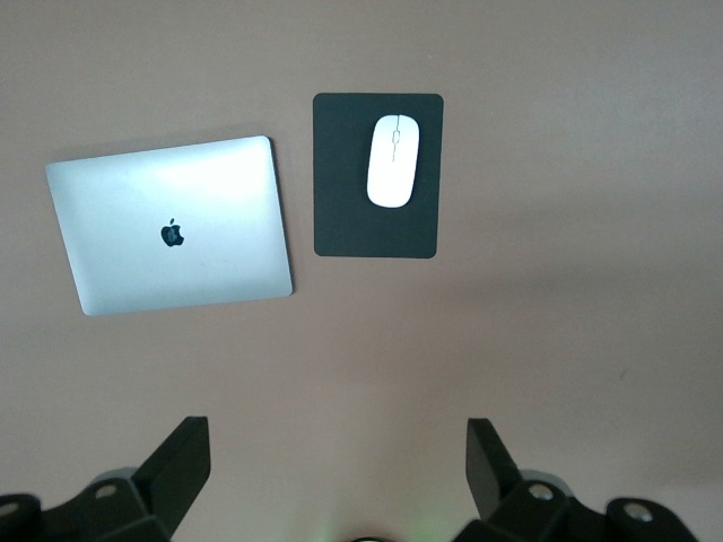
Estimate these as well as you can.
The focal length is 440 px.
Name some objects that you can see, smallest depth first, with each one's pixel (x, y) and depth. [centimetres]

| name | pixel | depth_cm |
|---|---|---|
| white computer mouse | [394, 146] | 54.1 |
| silver laptop | [194, 224] | 58.4 |
| black mouse pad | [346, 223] | 58.5 |

